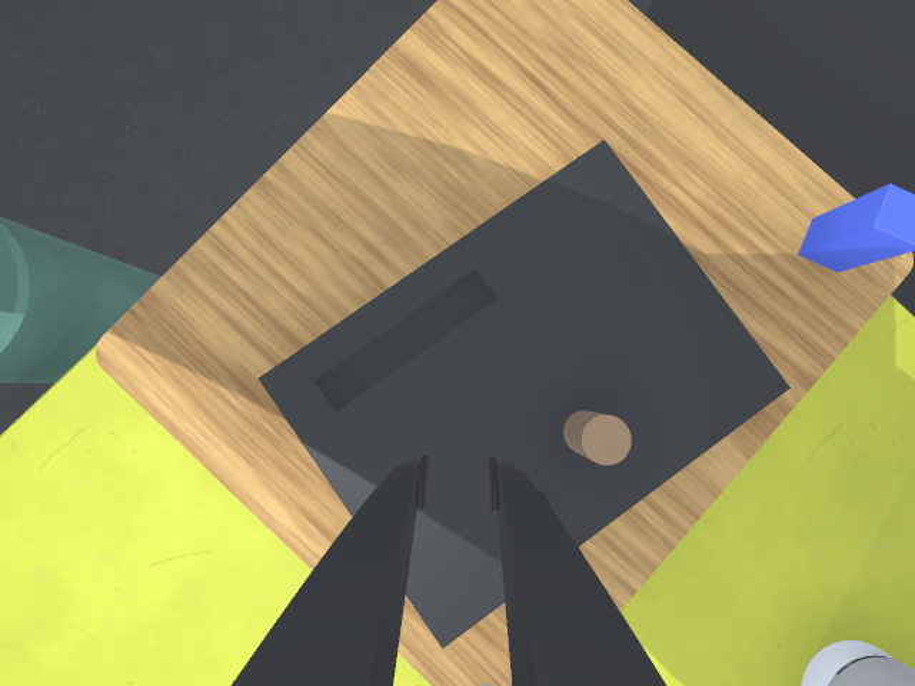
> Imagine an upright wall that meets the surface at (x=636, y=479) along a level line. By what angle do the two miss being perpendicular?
0 degrees
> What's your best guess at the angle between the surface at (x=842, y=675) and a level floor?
89 degrees
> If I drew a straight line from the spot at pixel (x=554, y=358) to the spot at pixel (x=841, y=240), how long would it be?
6 in
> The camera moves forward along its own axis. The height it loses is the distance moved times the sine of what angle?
85 degrees
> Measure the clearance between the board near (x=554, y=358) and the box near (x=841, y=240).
2 in
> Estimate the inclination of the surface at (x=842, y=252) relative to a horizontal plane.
90 degrees
